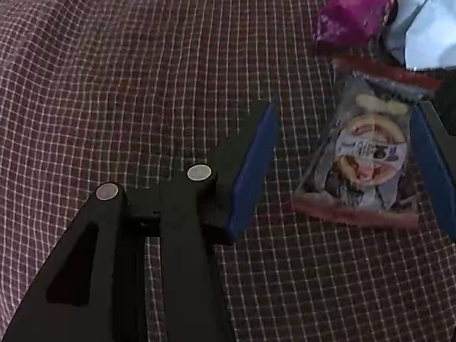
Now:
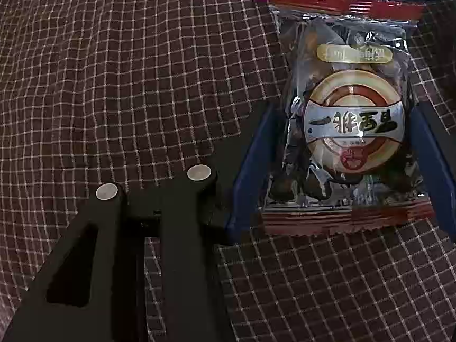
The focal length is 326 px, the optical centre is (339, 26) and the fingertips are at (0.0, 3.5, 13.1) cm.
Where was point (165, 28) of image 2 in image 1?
[245, 62]
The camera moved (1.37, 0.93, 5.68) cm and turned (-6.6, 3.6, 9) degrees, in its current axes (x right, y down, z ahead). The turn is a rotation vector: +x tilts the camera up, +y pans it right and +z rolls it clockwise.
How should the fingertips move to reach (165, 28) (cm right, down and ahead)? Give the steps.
Match in image 1: (245, 62)
Lens distortion: too large to triangulate
Depth ≈ 13.9 cm
Right of the camera ≈ -8.3 cm
Down from the camera ≈ 0.1 cm
Offset = (right, down, depth) - fingertips = (-8.3, 0.1, 13.9) - (0.0, 3.5, 13.1) = (-8.3, -3.4, 0.8) cm
Between the fingers? no
